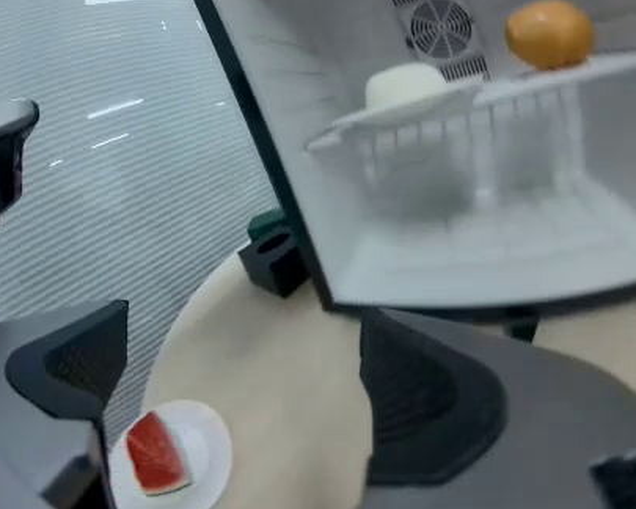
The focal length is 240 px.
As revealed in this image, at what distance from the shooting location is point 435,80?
0.175 metres

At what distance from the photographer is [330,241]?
275mm

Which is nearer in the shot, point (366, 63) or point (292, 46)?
point (292, 46)

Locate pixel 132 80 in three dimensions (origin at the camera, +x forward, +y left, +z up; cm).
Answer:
(44.6, 54.3, 51.7)

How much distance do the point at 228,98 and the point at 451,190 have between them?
31.25 inches

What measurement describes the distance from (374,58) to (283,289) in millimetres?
387

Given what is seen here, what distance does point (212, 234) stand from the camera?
0.757m

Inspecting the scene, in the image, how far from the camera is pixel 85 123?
379mm

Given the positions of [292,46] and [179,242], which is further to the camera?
[179,242]

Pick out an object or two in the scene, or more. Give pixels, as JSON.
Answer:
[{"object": "orange", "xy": [550, 33]}, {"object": "black mini fridge", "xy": [484, 156]}, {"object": "red watermelon slice", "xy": [170, 464]}]

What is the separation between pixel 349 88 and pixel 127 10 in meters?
0.845

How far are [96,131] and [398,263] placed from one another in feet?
2.569

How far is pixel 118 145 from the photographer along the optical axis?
18.42 inches

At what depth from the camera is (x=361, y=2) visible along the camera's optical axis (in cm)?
23.2

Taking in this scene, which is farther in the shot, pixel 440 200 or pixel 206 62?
pixel 206 62

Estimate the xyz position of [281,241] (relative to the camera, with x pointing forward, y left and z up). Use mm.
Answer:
(449, 67, 24)

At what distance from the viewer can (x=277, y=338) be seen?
0.339 meters

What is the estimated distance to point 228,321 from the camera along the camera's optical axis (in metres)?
0.394
